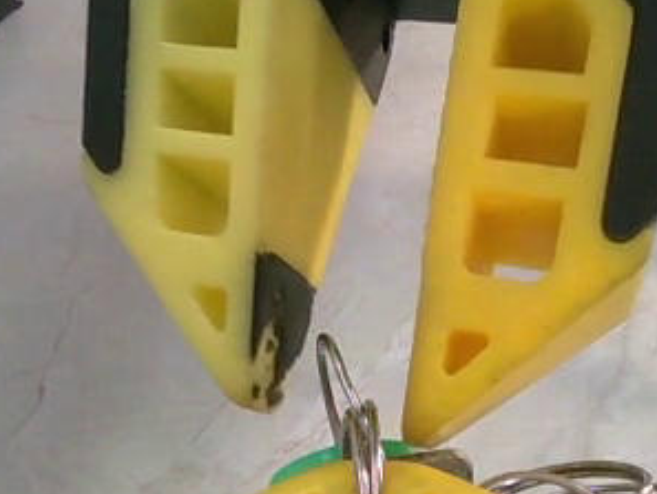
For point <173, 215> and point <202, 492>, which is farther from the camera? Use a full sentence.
Of point <173, 215> and point <202, 492>, the more remote from the camera is point <202, 492>.
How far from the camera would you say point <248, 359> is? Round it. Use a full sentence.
Point <248, 359> is at a depth of 0.11 m.
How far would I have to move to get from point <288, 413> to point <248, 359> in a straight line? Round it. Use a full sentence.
Between point <288, 413> and point <248, 359>, the distance is 0.20 m.
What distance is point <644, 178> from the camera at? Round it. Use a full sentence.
Measured from the camera, point <644, 178> is 0.09 m away.
